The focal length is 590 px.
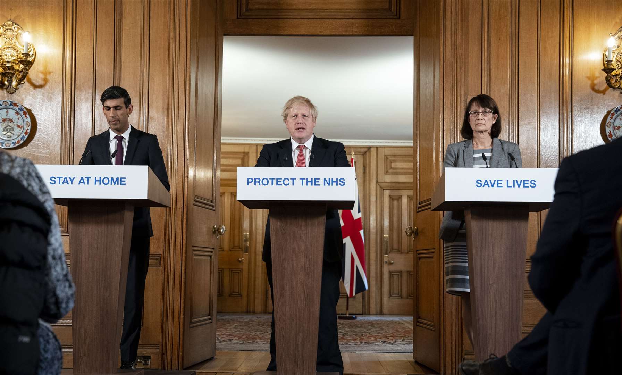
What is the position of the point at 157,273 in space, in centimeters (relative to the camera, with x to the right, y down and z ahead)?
(-97, 54, 369)

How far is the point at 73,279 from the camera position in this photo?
2322mm

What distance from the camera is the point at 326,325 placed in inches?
113

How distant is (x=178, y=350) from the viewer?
362 cm

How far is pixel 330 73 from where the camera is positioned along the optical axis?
664 cm

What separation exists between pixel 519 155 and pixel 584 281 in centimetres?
167

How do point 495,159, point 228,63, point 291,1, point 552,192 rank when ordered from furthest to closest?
1. point 228,63
2. point 291,1
3. point 495,159
4. point 552,192

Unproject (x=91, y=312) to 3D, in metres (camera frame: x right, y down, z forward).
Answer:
(-0.87, 0.49, 2.32)

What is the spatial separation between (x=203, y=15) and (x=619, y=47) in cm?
273

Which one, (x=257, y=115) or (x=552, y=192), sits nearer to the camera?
(x=552, y=192)

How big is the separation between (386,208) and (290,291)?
24.3 feet

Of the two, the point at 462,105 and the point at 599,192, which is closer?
the point at 599,192

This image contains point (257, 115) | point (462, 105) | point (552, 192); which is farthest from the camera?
point (257, 115)

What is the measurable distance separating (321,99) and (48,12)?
415cm

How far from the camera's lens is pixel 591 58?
3.80m

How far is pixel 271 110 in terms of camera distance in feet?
26.7

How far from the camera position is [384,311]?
9539mm

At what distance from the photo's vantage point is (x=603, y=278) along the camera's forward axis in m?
1.23

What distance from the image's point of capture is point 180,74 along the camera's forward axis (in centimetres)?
377

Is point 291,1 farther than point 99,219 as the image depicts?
Yes

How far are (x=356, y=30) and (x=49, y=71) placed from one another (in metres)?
2.28

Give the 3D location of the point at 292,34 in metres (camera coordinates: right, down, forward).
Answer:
(-0.15, -1.21, 4.67)

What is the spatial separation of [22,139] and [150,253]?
1.15 meters
